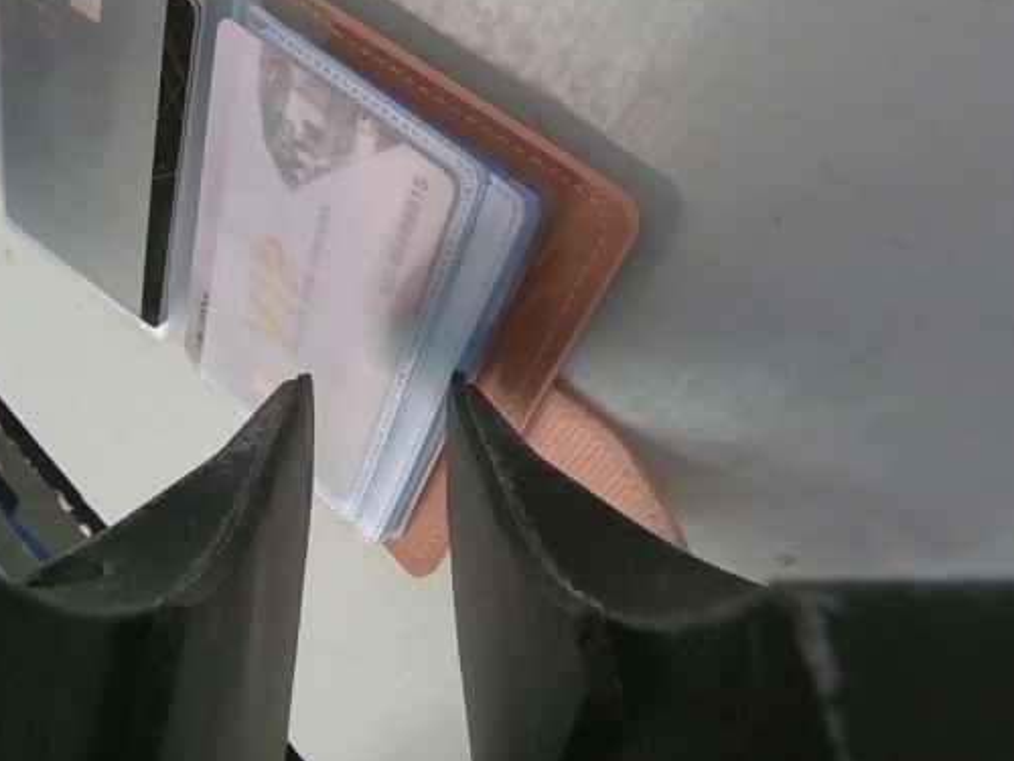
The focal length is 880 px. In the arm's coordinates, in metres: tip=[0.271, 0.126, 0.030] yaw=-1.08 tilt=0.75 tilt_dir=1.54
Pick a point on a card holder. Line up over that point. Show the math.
Card holder: at (591, 222)
Spot straight below the gripper: (413, 370)
Gap right in the image ≈ 0.026 m
Gap up in the image ≈ 0.035 m
Image right, in the arm's axes = (cos(yaw), sin(yaw)) = (cos(-1.08), sin(-1.08)) = (0.471, -0.882)
Image up, in the arm's axes = (-sin(yaw), cos(yaw)) = (0.882, 0.471)
Move = gap right × image right + gap up × image up = 0.026 × (0.471, -0.882) + 0.035 × (0.882, 0.471) = (0.043, -0.006) m
Target = tip + move = (0.271, 0.126) + (0.043, -0.006) = (0.314, 0.120) m
Distance to move = √(0.043² + (-0.006)²) = 0.043 m
Already lined up (within 0.02 m)? 0.043 ≥ 0.02, so no
